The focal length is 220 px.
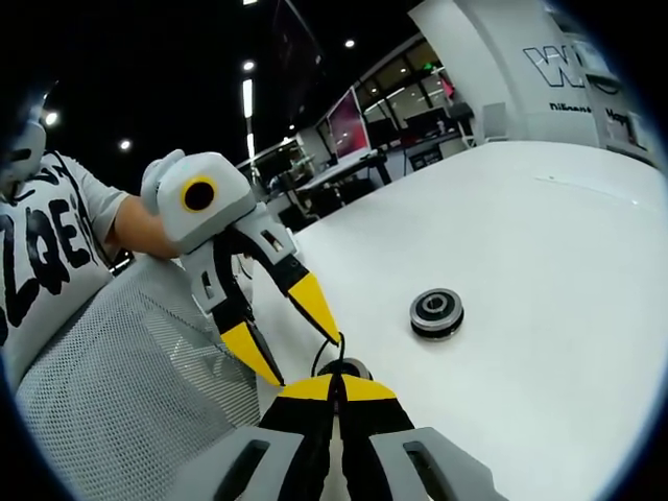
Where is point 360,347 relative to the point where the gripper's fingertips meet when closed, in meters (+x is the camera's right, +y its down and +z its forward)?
(0.016, 0.006, 0.050)

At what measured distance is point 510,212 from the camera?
23.4cm

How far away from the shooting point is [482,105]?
1.370 m

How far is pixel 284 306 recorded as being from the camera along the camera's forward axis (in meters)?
0.288

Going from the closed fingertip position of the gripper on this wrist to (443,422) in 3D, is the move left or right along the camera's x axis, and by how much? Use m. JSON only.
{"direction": "right", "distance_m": 0.059}

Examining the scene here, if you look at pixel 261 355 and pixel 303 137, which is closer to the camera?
pixel 261 355

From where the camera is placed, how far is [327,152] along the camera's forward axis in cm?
449.8

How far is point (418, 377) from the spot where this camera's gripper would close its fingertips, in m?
0.054

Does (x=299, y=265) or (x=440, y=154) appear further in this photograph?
(x=440, y=154)

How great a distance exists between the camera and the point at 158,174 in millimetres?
121

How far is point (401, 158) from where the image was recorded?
5.680 ft

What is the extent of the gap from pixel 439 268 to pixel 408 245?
7.6 cm

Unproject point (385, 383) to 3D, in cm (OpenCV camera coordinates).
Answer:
(3.5, 8.2, 13.6)

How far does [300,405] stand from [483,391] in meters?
0.109

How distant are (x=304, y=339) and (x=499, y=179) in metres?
0.477

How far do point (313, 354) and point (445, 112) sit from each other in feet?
8.983

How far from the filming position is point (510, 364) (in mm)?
98

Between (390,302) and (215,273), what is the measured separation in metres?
0.158

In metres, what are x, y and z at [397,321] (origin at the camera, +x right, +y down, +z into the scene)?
(0.053, 0.049, 0.183)

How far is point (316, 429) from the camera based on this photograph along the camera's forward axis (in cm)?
5.7

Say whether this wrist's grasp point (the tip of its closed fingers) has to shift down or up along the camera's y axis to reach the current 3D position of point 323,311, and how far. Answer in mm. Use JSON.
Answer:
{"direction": "up", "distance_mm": 33}

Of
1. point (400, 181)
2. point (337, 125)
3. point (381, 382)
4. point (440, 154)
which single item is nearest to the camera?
point (381, 382)

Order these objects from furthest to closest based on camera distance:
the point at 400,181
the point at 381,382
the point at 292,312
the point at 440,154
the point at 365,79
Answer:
1. the point at 365,79
2. the point at 440,154
3. the point at 400,181
4. the point at 292,312
5. the point at 381,382

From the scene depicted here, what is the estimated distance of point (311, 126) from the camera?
423.0cm

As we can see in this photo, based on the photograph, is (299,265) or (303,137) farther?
(303,137)

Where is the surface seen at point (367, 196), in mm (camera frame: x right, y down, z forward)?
(93, -203, 622)

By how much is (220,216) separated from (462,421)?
216 mm
